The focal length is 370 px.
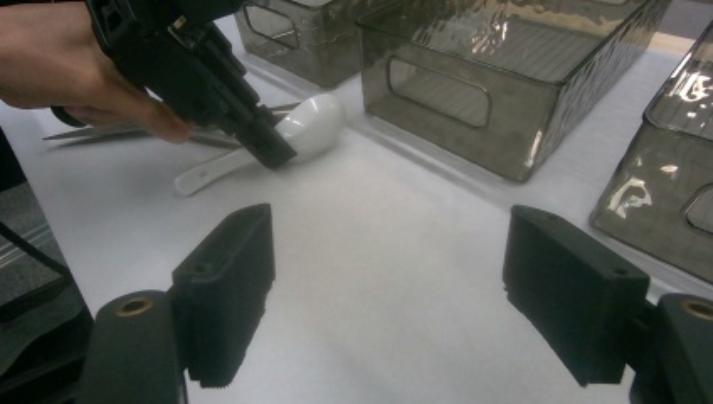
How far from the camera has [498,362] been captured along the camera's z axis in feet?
0.567

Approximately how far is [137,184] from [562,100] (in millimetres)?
299

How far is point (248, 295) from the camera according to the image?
0.256 feet

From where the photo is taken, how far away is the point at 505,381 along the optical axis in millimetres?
167

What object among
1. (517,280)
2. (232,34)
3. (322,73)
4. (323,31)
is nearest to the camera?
(517,280)

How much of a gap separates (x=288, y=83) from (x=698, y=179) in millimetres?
318

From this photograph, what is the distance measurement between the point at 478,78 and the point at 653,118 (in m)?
0.089

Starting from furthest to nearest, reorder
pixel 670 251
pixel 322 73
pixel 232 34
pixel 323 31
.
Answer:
pixel 232 34, pixel 322 73, pixel 323 31, pixel 670 251

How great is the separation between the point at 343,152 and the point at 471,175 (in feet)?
0.320

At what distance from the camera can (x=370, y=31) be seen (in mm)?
259

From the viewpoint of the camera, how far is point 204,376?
0.224 feet

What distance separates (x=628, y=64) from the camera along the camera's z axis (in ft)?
1.046

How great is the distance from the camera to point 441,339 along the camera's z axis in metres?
0.182

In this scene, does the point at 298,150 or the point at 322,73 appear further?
the point at 322,73

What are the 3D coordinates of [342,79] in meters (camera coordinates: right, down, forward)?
(-0.013, -0.118, 0.354)

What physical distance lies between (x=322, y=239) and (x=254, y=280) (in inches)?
5.83

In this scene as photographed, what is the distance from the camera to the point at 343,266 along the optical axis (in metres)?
0.215

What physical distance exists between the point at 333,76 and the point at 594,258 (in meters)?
0.308

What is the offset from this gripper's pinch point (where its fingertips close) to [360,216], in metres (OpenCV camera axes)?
(-0.006, 0.003, 0.128)

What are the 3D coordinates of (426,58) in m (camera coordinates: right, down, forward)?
(0.046, -0.093, 0.237)

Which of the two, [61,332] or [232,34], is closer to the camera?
[61,332]

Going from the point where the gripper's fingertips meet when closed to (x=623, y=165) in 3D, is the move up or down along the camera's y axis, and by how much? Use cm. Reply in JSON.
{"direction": "up", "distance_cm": 2.5}

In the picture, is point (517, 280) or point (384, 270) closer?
point (517, 280)

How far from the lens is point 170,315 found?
6.0 centimetres

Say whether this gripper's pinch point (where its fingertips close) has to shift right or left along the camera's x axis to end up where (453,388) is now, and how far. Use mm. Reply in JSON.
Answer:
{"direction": "right", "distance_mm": 36}

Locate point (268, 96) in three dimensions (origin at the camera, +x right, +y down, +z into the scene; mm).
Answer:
(-84, -101, 351)

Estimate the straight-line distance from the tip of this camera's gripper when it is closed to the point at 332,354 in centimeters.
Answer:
10.0
